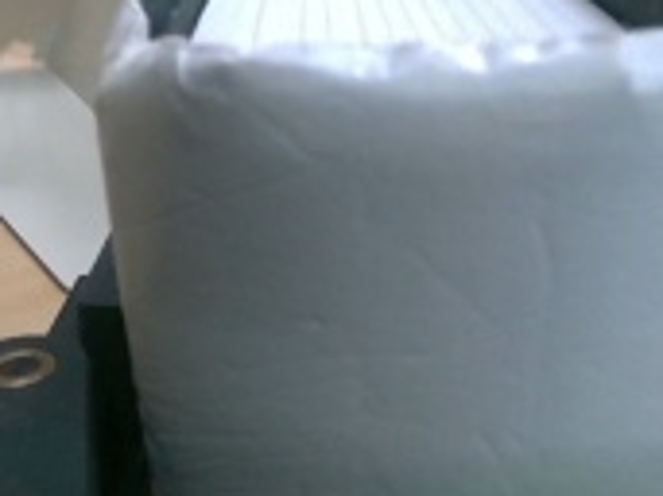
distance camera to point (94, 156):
36.5 cm
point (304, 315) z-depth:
6.0 cm
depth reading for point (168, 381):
6.7 cm
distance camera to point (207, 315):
6.2 cm
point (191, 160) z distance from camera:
5.5 cm
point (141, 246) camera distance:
6.2 cm
